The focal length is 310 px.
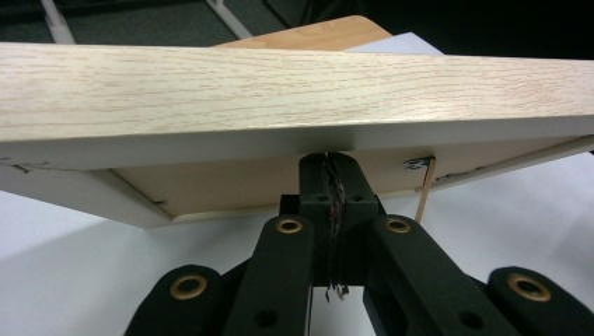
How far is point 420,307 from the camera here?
0.050m

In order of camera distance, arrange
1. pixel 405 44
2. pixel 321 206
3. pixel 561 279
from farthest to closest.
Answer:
pixel 405 44, pixel 561 279, pixel 321 206

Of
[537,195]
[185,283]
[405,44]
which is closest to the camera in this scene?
[185,283]

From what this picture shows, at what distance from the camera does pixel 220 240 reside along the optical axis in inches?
9.30

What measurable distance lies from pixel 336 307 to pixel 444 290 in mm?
187

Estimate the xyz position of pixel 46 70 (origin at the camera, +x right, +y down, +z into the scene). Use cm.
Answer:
(-6.6, -2.6, 7.9)

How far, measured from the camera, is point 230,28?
154.0 centimetres

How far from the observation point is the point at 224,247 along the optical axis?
0.767ft

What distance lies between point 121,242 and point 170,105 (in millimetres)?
198

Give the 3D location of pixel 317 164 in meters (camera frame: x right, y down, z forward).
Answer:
(0.007, -0.001, 0.099)

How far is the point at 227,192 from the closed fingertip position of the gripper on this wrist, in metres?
0.094

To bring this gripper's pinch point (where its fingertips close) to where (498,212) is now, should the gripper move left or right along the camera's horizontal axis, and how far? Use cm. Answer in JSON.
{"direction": "right", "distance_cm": 19.3}

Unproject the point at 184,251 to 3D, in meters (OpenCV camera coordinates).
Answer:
(-0.084, 0.062, 0.226)

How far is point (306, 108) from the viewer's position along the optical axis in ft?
0.236

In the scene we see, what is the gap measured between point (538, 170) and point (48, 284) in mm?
482

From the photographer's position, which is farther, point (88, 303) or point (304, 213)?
point (88, 303)

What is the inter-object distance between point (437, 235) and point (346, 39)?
14.05 inches

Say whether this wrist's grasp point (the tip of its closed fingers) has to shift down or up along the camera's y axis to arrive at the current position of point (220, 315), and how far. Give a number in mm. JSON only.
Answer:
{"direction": "down", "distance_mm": 20}

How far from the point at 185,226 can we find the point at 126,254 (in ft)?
0.144

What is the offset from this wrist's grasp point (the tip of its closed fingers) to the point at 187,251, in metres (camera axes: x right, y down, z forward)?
(-0.092, 0.054, 0.113)

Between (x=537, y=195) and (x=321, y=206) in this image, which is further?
(x=537, y=195)

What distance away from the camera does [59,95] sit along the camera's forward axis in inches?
3.04

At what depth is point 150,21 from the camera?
148.6 centimetres

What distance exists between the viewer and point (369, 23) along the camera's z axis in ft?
1.809

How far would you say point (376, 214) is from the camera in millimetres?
79

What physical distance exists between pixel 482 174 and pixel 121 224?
277 mm
